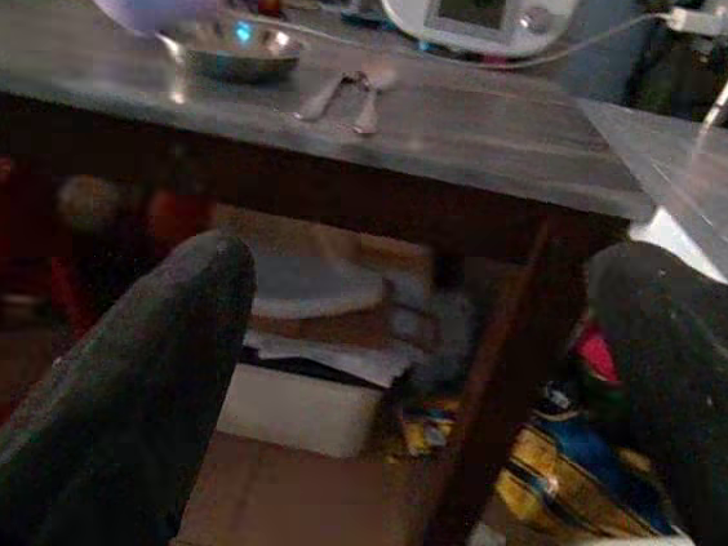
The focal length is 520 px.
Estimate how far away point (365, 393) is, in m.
0.848
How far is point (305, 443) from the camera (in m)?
0.926
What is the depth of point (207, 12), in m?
0.530
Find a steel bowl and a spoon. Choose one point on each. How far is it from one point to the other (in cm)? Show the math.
Steel bowl: pixel (243, 58), depth ≈ 44.3 cm
Spoon: pixel (380, 78), depth ≈ 55.7 cm
Difference across the image ≈ 11.7 cm
Depth difference = 55.7 - 44.3 = 11.4 cm
Distance = sqrt(difference across the image^2 + depth difference^2) = sqrt(11.7^2 + 11.4^2) = 16.3 cm
